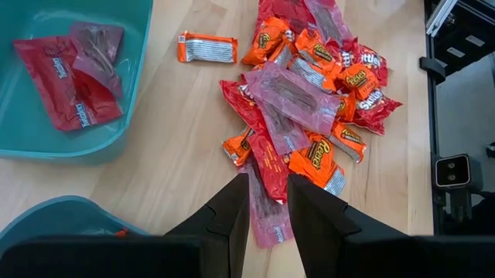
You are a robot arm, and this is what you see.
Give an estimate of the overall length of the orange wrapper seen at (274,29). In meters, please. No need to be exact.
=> 0.07
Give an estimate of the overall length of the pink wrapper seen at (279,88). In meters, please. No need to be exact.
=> 0.12
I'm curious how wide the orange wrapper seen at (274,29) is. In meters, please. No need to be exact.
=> 0.03
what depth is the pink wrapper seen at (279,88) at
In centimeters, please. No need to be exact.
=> 31
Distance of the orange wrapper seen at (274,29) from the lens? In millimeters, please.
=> 336
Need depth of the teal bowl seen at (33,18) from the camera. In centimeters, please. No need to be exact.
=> 27
